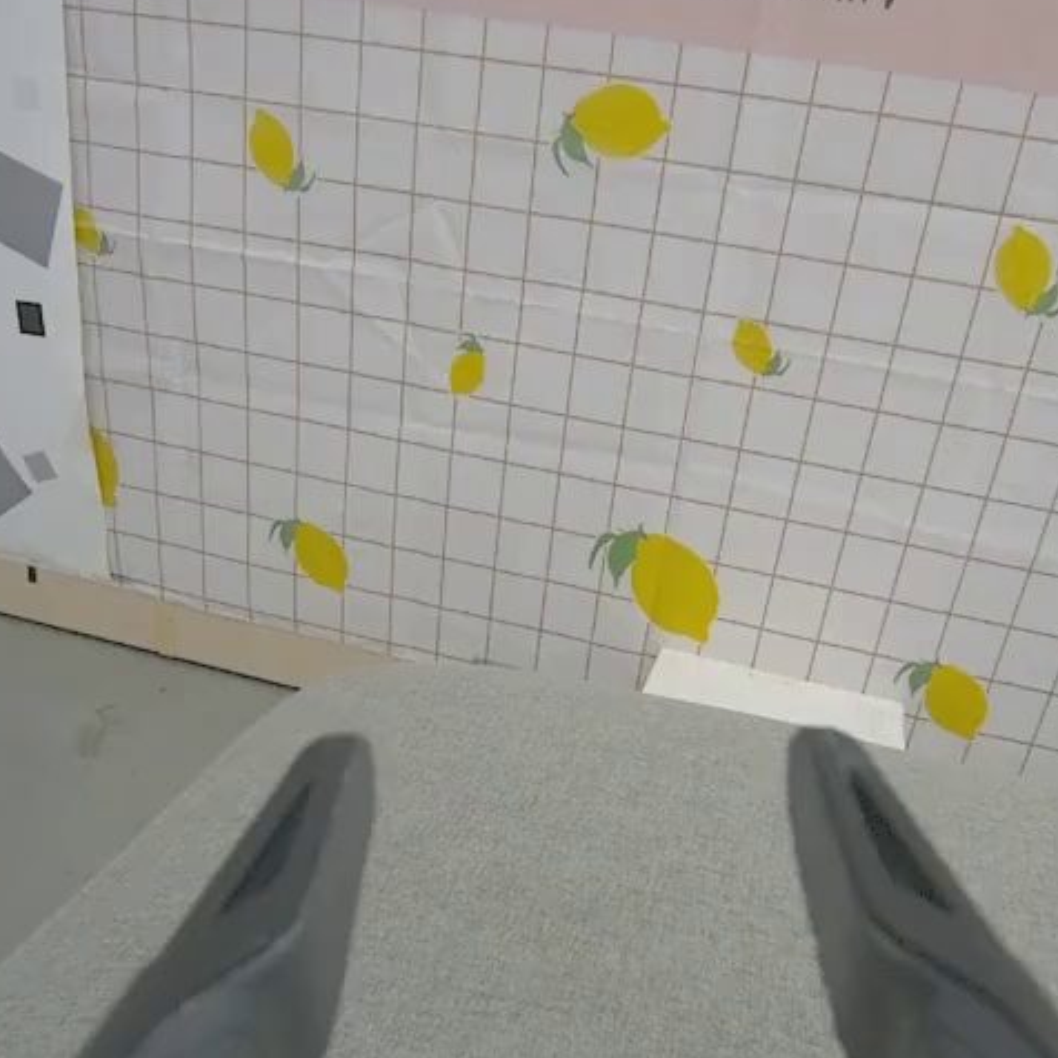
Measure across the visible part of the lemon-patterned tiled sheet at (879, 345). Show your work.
Physical size ≈ 46.7 cm
Opposite edges: (812, 677), (934, 81)
Size in pixels = √((934 − 812)² + (677 − 81)²) = 608 px
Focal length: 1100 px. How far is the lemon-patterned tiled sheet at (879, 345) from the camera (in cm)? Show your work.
Depth = focal length × physical size / size in pixels = 1100 × 46.7 / 608 = 84.5 cm
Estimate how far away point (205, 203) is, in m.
0.931
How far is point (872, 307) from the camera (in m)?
0.828
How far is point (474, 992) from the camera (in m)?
0.305
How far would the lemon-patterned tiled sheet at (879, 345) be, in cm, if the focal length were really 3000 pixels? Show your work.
Depth = focal length × physical size / size in pixels = 3000 × 46.7 / 608 = 230.4 cm
